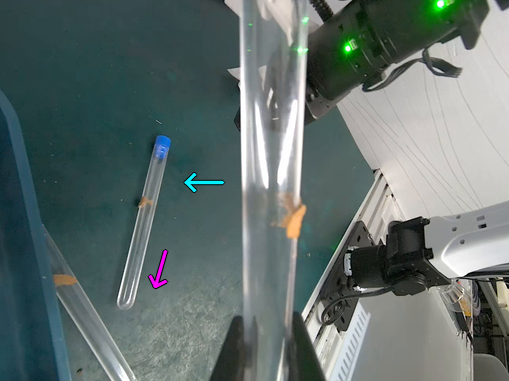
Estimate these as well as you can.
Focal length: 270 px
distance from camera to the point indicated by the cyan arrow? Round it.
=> Estimated at 12 in.
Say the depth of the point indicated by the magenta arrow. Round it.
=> It's roughly 10 in from the lens.
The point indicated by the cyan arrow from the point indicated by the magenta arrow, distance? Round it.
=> It's about 4 in.
